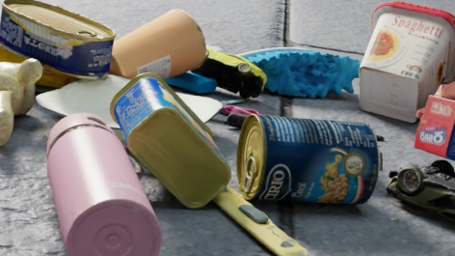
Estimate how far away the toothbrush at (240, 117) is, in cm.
98.7
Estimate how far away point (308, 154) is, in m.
0.749
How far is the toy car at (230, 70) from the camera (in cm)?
109.4
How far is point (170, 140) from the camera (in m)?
0.730
